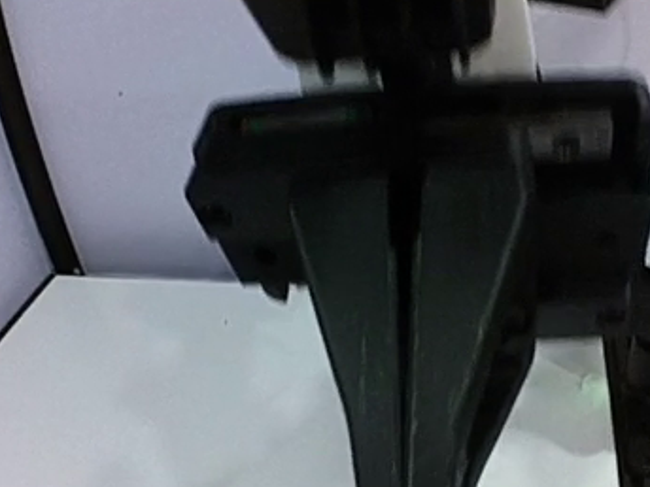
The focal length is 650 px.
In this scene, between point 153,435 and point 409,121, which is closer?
point 409,121

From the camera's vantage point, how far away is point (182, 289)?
2.579 feet

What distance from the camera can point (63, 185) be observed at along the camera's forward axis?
2.790 feet

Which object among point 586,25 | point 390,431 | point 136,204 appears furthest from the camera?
point 136,204

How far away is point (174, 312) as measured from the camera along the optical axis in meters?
0.752

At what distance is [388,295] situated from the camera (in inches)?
4.38

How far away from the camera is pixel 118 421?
60.9 centimetres

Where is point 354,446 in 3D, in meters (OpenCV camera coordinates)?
(0.004, 0.034, 0.105)

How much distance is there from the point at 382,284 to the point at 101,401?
23.61 inches

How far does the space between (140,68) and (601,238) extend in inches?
26.73

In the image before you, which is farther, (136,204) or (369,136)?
(136,204)

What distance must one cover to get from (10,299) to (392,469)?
0.832 metres

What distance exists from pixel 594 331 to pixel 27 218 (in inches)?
33.07

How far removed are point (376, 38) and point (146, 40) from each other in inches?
26.56

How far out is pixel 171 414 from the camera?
60.9 cm

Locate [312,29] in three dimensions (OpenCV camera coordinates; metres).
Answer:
(-0.002, -0.033, 0.096)

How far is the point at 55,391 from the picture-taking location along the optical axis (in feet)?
2.159

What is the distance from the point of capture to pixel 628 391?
0.517m

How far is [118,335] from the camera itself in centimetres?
72.9

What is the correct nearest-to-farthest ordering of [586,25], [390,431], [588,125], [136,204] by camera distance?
[390,431] → [588,125] → [586,25] → [136,204]

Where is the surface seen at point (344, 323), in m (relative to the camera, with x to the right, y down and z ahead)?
(0.003, 0.014, 0.112)

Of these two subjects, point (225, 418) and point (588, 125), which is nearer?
point (588, 125)

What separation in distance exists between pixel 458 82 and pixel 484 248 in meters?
0.044
